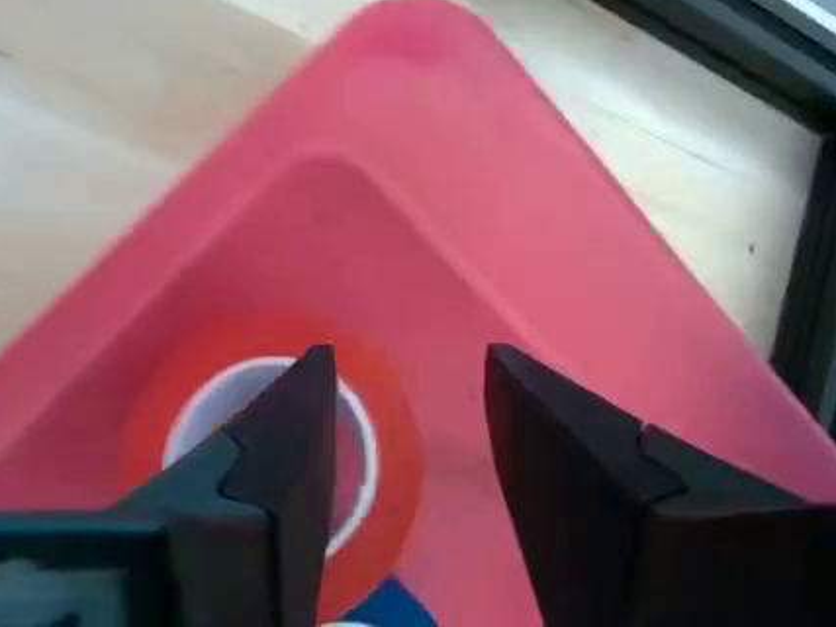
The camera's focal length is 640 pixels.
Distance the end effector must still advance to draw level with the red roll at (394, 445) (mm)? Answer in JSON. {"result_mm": 14}
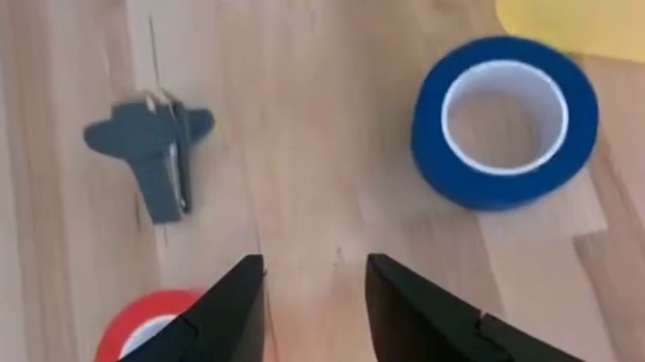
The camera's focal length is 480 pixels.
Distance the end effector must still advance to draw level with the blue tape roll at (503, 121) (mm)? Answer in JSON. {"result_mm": 92}
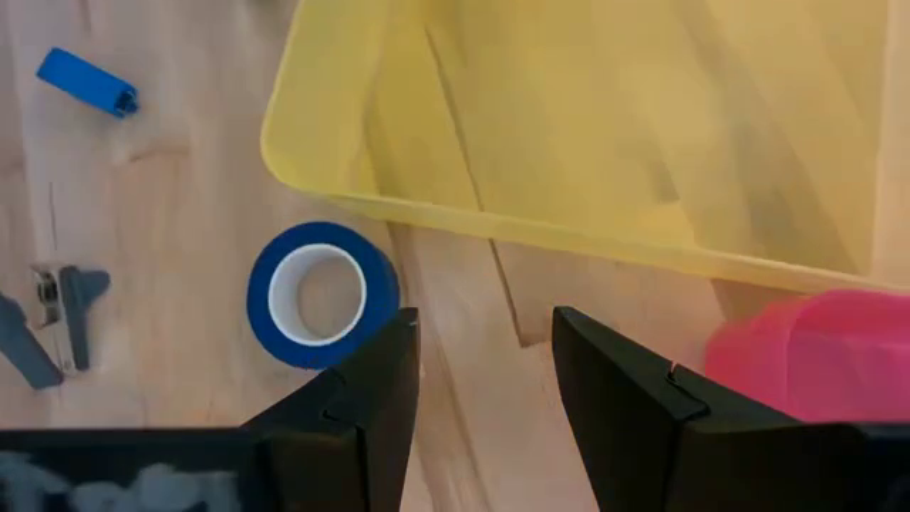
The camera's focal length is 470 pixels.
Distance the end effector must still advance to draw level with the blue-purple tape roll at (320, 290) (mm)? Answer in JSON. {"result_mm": 100}
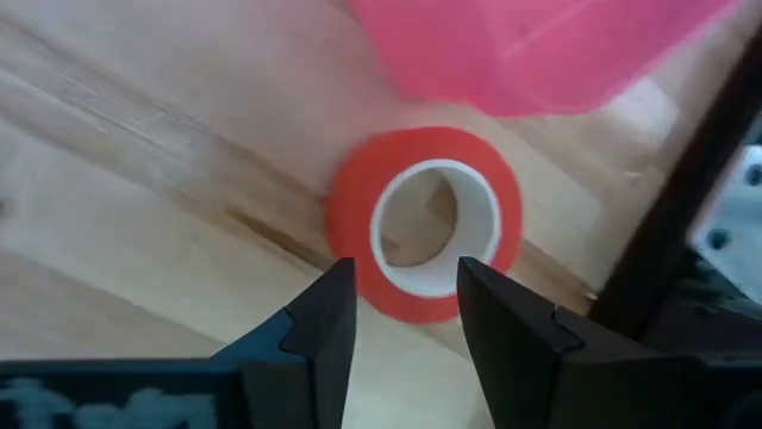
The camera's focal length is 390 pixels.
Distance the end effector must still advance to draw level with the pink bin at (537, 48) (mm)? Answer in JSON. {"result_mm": 61}
